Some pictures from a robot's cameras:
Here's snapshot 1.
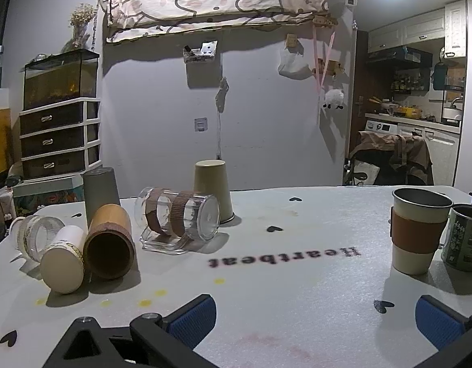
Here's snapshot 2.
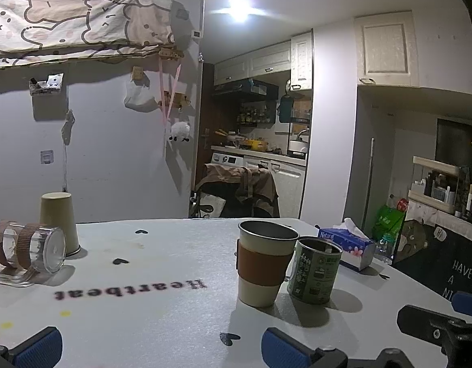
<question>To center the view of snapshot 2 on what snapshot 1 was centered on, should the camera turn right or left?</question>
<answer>left</answer>
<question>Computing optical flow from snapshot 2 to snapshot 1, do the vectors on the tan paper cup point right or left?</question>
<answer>right</answer>
